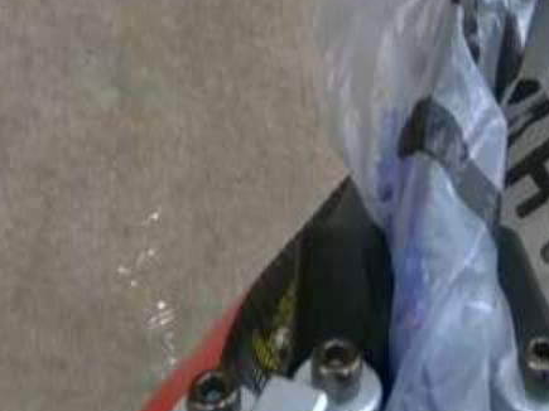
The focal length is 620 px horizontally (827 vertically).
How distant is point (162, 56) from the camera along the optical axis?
0.630 metres

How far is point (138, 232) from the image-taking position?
521 millimetres

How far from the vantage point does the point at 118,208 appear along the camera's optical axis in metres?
0.528

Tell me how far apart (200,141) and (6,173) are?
0.163 m

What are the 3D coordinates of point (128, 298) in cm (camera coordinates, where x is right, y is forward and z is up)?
(-11.1, 49.0, -5.4)

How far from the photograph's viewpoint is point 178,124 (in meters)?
0.591

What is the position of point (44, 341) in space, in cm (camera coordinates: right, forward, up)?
(-16.2, 45.7, -7.3)

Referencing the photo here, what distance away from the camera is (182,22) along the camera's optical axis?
664 millimetres

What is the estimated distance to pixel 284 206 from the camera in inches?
22.72

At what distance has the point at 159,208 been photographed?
0.538 m

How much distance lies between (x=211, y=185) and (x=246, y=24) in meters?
0.188

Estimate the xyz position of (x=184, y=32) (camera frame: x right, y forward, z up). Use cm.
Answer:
(-9.1, 65.6, 13.6)

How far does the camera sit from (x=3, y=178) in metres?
0.514

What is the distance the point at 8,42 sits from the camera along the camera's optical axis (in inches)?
23.04

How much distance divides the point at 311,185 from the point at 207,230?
11.3cm
